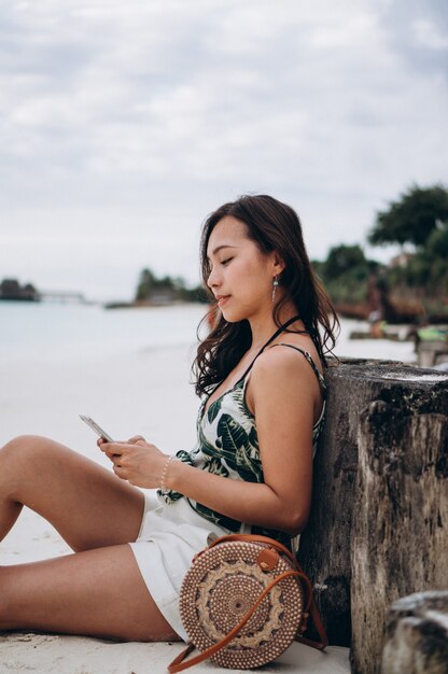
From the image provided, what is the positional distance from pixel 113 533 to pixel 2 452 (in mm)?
501

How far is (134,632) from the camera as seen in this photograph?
232 cm

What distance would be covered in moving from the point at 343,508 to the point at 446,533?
0.45 meters

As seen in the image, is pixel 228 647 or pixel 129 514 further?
pixel 129 514

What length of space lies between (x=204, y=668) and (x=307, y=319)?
4.10ft

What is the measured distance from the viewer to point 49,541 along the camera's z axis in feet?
12.3

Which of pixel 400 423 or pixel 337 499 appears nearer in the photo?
pixel 400 423

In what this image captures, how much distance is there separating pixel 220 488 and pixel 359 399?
0.53 m

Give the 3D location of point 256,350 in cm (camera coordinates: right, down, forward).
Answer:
(12, 5, 265)

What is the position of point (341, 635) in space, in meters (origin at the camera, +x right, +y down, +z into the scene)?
(0.40, 1.02, 2.44)

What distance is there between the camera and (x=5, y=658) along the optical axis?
88.7 inches

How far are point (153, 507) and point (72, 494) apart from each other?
330mm

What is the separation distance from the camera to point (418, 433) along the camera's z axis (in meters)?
2.04

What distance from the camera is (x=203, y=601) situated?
214 cm

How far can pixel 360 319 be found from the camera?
34.3m

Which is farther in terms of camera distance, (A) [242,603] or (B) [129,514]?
(B) [129,514]

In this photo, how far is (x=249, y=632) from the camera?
84.4 inches

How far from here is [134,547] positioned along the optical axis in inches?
91.9

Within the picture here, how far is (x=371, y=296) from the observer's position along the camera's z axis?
979 inches

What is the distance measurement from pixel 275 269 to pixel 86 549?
4.06 ft

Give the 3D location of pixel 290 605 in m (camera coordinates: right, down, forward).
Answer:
(0.20, 0.80, 2.12)
